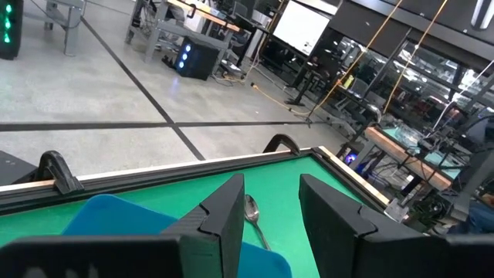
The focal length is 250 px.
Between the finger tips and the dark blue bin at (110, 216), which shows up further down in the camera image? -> the dark blue bin at (110, 216)
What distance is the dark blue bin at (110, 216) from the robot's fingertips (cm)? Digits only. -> 25.2
